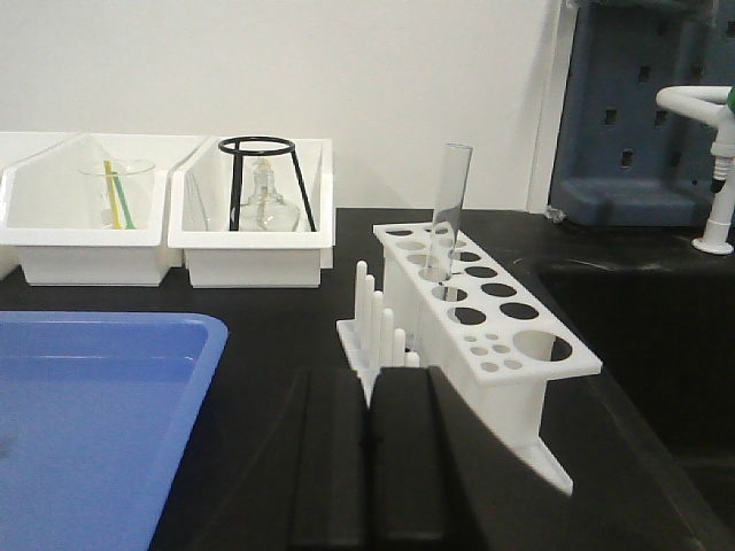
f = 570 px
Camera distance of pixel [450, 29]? 75.2 centimeters
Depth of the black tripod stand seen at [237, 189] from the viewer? 59.2 centimeters
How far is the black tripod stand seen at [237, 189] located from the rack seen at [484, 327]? 35.0 centimeters
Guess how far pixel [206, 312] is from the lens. 53.5 centimeters
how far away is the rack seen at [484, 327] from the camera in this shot 32.9 centimeters
